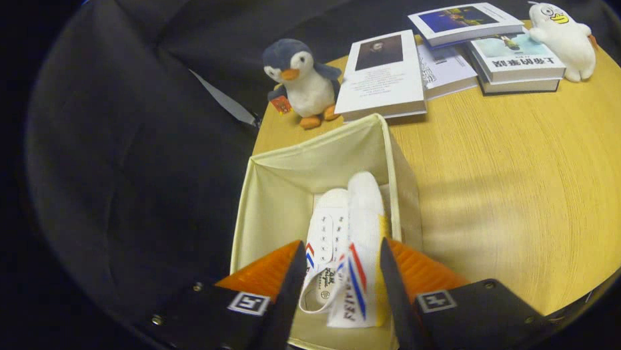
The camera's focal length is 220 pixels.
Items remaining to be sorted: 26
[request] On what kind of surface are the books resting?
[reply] The books are resting on a light yellowish table with a wood-grain appearance.
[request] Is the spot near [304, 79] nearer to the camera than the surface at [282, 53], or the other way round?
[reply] the surface at [282, 53]
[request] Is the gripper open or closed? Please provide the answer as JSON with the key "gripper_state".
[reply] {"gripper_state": "open"}
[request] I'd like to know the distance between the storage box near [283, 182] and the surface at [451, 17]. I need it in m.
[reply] 0.546m
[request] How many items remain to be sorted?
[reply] 26 items
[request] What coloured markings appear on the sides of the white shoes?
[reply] The white shoes bear red and blue stripes on their sides.
